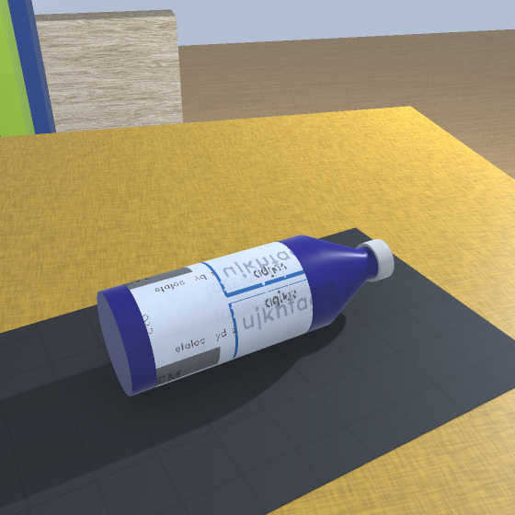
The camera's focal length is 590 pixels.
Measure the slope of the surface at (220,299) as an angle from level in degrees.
40°
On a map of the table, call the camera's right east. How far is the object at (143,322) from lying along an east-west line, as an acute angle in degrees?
29°
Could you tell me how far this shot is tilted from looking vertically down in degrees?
58°
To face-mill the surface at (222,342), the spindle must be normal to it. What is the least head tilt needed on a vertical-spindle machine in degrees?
86°
